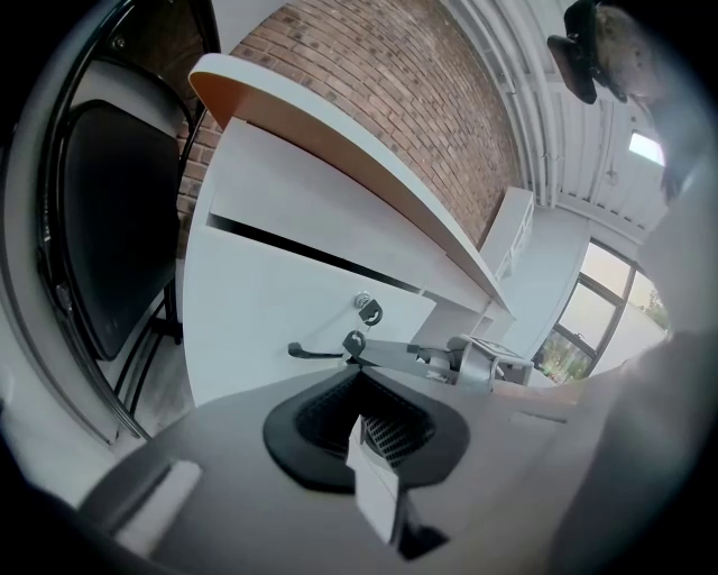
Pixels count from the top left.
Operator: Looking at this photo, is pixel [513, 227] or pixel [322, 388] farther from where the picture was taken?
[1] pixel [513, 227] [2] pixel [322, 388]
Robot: 1
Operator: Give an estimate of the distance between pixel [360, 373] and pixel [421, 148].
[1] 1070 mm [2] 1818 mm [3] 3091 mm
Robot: 1
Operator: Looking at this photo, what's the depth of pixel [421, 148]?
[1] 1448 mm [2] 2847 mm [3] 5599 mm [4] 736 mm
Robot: 4
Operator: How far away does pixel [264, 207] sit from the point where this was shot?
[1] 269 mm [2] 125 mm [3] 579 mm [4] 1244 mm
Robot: 2
